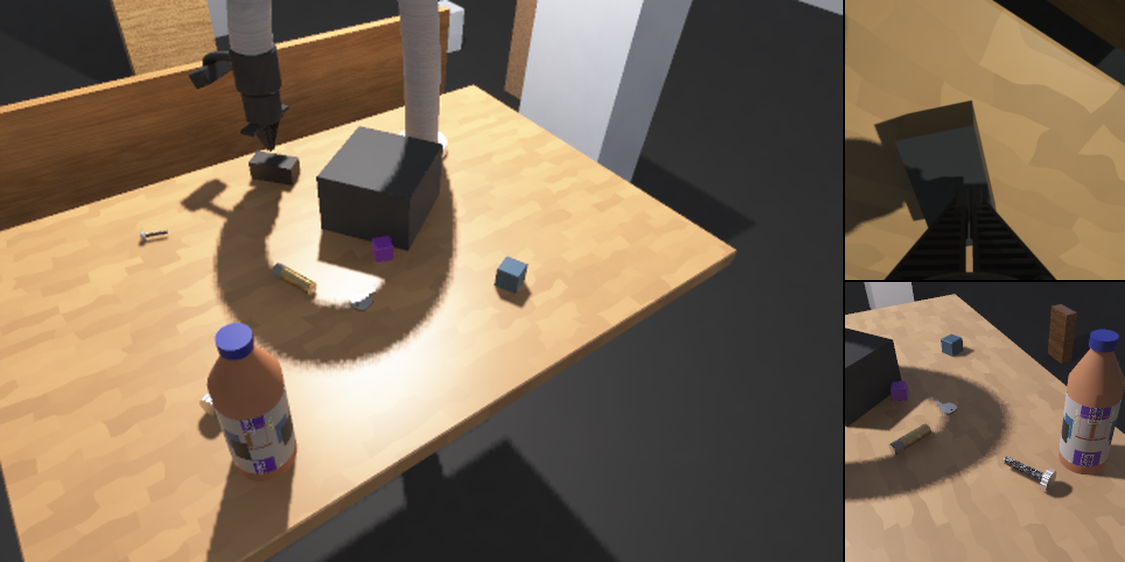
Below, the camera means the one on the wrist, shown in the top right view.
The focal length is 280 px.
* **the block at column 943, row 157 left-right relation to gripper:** left
